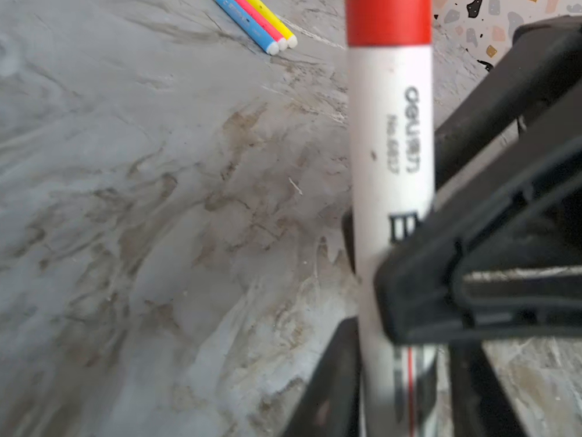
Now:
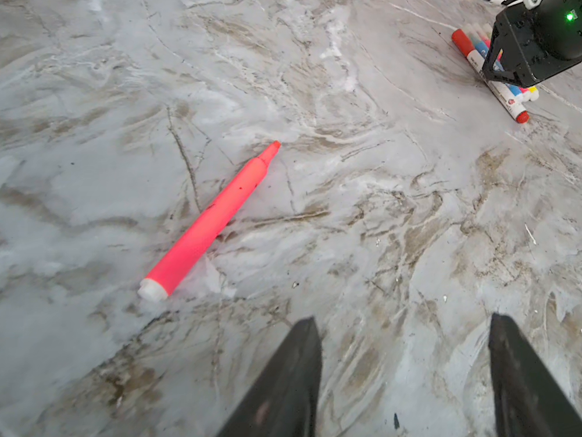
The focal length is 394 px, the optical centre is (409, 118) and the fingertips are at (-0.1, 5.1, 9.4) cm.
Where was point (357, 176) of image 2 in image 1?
[29, 186]
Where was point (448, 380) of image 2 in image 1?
[194, 384]
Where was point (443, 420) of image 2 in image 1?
[189, 432]
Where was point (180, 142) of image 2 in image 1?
out of view
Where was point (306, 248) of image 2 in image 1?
out of view
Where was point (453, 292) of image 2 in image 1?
[197, 282]
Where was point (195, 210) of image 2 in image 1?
out of view
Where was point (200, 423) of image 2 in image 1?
out of view
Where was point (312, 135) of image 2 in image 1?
out of view
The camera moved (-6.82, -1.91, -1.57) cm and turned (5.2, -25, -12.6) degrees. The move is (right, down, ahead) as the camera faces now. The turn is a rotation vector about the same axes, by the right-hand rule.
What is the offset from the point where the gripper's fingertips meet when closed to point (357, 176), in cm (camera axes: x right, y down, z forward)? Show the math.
In image 1: (29, 186)
Lens distortion: small
With the camera's turn undone = (29, 186) rotated by (-5.2, 25, 12.6) degrees = (264, 153)
Disparity in x = 264 - 357 = -93 px
Pixels from centre = 264 - 409 = -145 px
Depth = (focal length × move right - pixels from centre × move ahead) / disparity = (394 × (-6.82) - (-145) × (-1.57)) / (-93) = (-2687.08 - 227.65) / (-93) = -2914.73 / (-93) = 31.3 cm
Right of the camera ≈ -4.1 cm
Down from the camera ≈ 4.3 cm
Offset = (right, down, depth) - fingertips = (-4.1, 4.3, 31.3) - (-0.1, 5.1, 9.4) = (-4.0, -0.8, 21.9) cm
Between the fingers? no
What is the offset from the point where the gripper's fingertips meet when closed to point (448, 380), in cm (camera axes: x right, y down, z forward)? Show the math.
In image 1: (194, 384)
Lens distortion: small
With the camera's turn undone = (194, 384) rotated by (-5.2, 25, 12.6) degrees = (328, 362)
Disparity in x = 328 - 448 = -120 px
Pixels from centre = 328 - 409 = -81 px
Depth = (focal length × move right - pixels from centre × move ahead) / disparity = (394 × (-6.82) - (-81) × (-1.57)) / (-120) = (-2687.08 - 127.17) / (-120) = -2814.25 / (-120) = 23.5 cm
Right of the camera ≈ 2.4 cm
Down from the camera ≈ 14.5 cm
Offset = (right, down, depth) - fingertips = (2.4, 14.5, 23.5) - (-0.1, 5.1, 9.4) = (2.5, 9.4, 14.1) cm
Between the fingers? no
